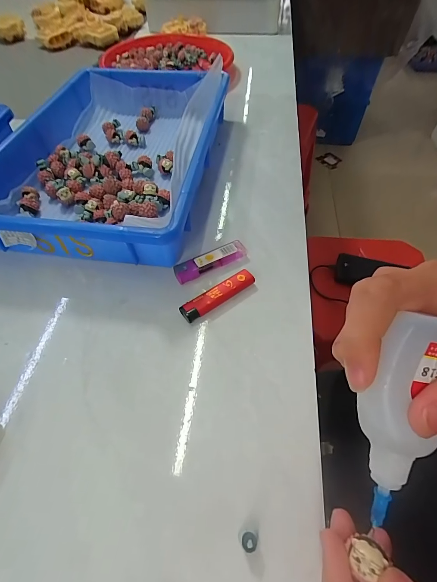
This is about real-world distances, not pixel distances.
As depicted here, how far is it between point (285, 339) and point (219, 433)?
0.097 metres

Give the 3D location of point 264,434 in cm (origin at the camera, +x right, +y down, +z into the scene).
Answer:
(3.4, 10.8, 23.2)

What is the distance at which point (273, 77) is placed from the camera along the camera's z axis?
0.951m

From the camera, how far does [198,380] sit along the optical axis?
254 millimetres

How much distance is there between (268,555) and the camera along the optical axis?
0.189 m

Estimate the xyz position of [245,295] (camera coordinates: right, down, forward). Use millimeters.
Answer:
(27, 5, 304)

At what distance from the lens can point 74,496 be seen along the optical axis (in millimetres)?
208

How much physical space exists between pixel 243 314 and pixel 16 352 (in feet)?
0.677

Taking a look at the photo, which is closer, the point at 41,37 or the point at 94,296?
the point at 94,296

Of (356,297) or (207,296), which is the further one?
(207,296)

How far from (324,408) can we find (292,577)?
255 mm

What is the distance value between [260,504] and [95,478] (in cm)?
11.5

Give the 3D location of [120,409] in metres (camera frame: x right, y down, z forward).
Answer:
(-0.078, 0.095, 0.247)

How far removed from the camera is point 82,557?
0.619ft

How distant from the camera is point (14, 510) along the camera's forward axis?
0.201 metres

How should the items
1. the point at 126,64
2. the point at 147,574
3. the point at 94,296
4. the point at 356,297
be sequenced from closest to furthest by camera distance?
the point at 356,297 → the point at 147,574 → the point at 94,296 → the point at 126,64

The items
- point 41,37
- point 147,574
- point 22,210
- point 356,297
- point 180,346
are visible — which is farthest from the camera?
point 41,37

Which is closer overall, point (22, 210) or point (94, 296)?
point (94, 296)

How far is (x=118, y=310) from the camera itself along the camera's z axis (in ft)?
0.988

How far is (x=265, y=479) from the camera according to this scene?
0.702ft

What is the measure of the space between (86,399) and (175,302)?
0.115 metres

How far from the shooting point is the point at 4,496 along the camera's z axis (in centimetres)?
20.6

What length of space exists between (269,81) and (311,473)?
1.094 m
